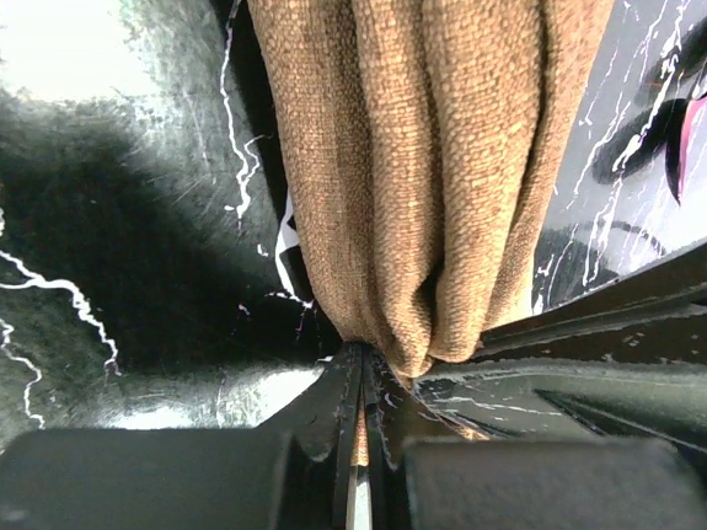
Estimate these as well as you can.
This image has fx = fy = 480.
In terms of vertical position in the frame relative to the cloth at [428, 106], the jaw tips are further down.
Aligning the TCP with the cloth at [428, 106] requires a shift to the right.
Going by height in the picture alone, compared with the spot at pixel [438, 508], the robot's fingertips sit higher.
